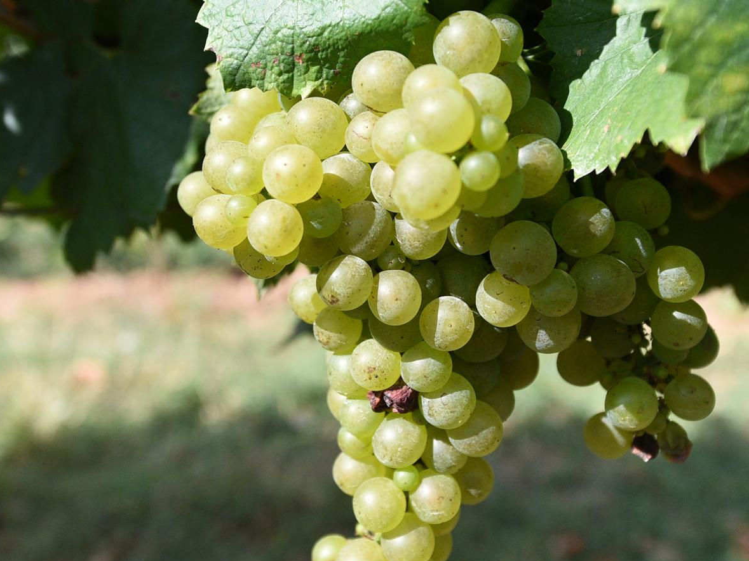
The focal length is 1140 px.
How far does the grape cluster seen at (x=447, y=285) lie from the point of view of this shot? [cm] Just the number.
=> 24.9
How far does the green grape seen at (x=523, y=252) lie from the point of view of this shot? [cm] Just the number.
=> 23.0
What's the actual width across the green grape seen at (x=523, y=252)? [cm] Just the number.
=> 1.4
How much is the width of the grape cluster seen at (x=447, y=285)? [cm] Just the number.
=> 9.7
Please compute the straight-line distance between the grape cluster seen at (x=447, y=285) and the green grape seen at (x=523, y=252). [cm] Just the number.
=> 2.5
